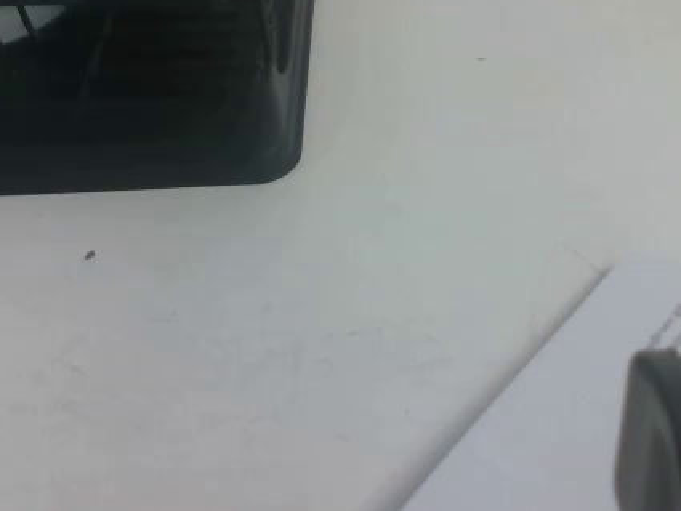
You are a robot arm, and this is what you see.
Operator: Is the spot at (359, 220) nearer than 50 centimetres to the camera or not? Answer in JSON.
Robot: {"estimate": true}
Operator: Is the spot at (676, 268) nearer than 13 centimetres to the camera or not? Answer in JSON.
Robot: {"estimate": false}
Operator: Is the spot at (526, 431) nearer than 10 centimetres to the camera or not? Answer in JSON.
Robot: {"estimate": false}
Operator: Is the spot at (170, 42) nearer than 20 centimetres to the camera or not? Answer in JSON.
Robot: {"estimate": false}
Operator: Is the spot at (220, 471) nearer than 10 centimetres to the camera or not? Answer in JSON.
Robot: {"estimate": false}
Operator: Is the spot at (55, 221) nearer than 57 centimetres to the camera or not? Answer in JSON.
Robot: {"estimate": true}
